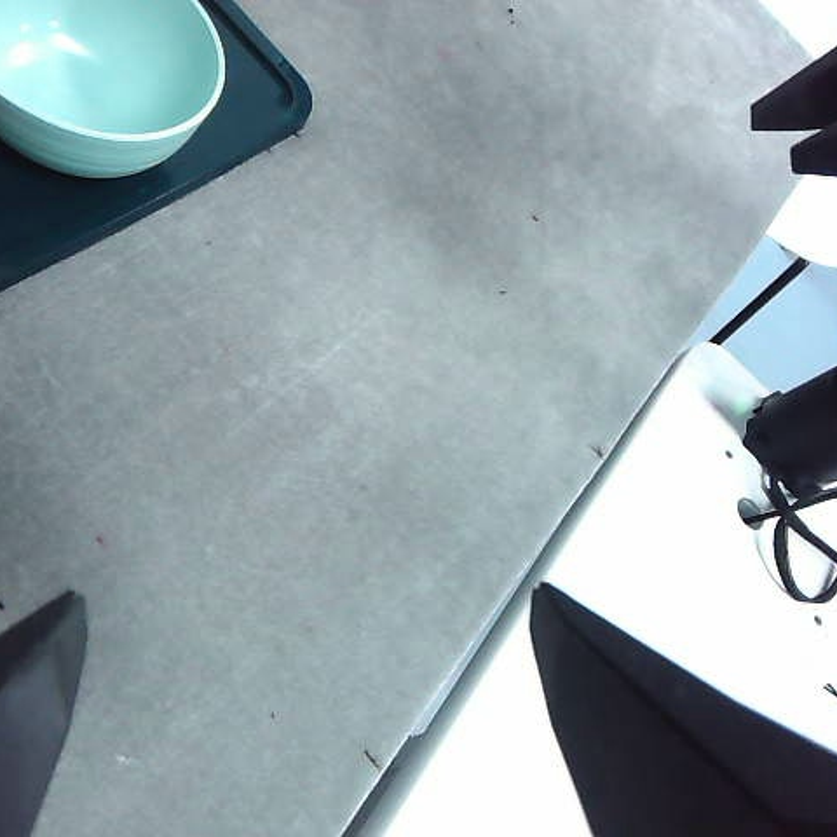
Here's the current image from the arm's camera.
Is the gripper currently to the right of the bowl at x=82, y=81, so that it must move left? True or false?
Answer:
True.
Please report the up or down distance, in the wrist camera image, between the gripper's pointing line and the bowl. (Unit: m) Tell me briefly.
Answer:
Go 0.091 metres up.
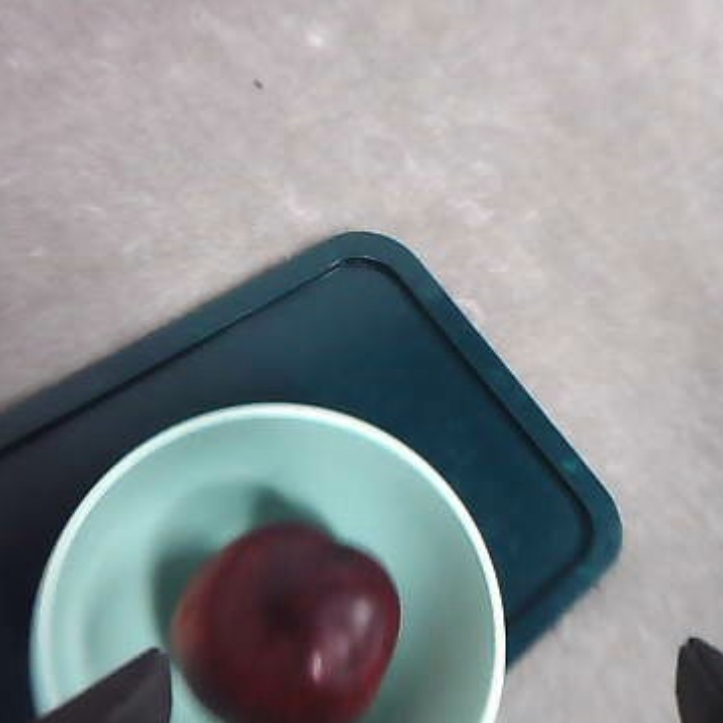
Is the gripper currently to the right of the dark tray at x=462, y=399, so that it must move left? True or false?
Answer:
False.
Please report the up or down distance, in the wrist camera image, between the gripper's pointing line and the teal bowl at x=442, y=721. (Unit: m) Tell me briefly.
Answer:
Go 0.090 metres down.
